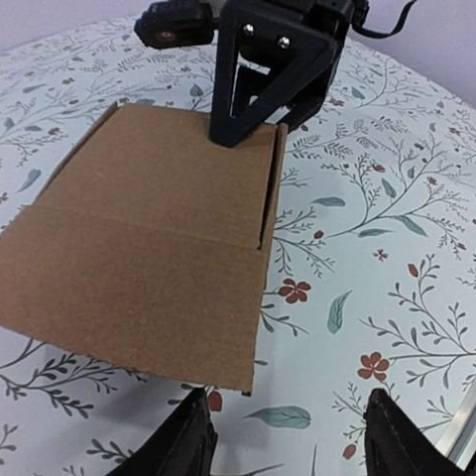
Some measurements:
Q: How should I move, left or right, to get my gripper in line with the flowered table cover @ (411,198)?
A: right
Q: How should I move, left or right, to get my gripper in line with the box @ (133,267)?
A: left
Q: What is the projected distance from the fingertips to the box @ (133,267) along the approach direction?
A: 28 mm
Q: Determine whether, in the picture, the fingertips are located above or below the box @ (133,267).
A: below
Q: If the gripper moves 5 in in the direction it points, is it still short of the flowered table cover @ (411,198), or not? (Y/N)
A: Y
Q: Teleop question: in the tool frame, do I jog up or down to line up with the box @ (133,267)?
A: up
